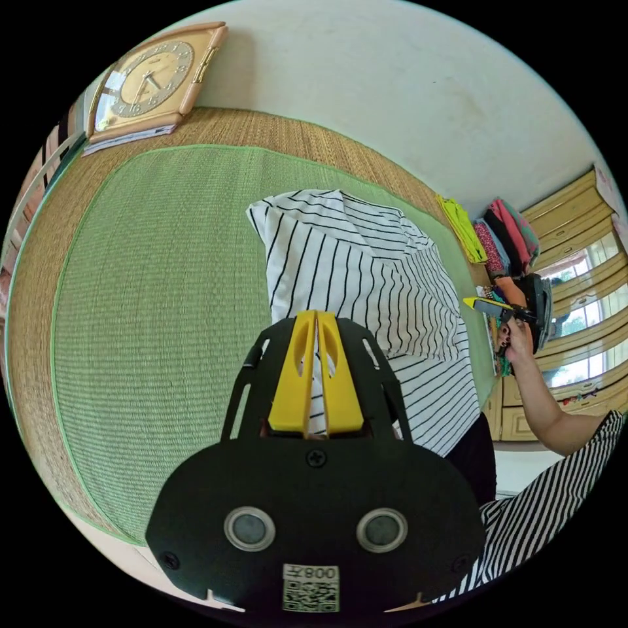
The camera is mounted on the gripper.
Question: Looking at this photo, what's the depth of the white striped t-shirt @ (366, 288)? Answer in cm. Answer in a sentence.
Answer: Looking through the camera, the white striped t-shirt @ (366, 288) is about 25.2 centimeters away.

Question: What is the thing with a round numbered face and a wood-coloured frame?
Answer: A clock

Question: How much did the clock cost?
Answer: I can't tell the clock's price from a photo.

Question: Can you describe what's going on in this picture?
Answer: A black gripper with yellow jaws is held over a striped garment lying on a woven mat, while a person's arm reaches toward a pile of things on the right, with a clock at the upper left.

